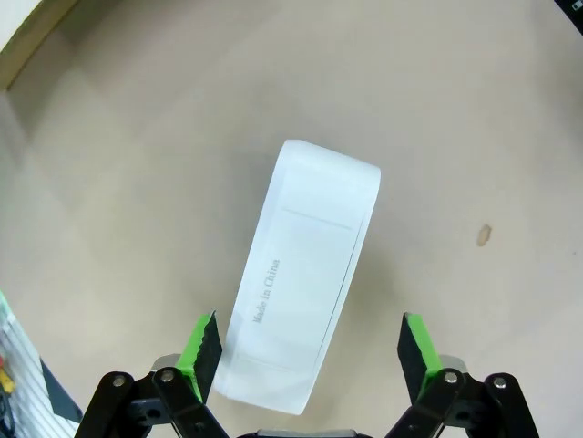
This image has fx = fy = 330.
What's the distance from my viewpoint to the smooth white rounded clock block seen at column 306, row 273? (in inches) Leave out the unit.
5.5
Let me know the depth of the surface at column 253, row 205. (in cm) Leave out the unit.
21.3
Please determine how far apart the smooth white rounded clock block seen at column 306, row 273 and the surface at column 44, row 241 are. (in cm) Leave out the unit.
23.4
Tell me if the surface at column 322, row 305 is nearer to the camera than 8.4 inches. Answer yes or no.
yes
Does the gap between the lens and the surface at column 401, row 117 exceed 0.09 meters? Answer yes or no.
yes
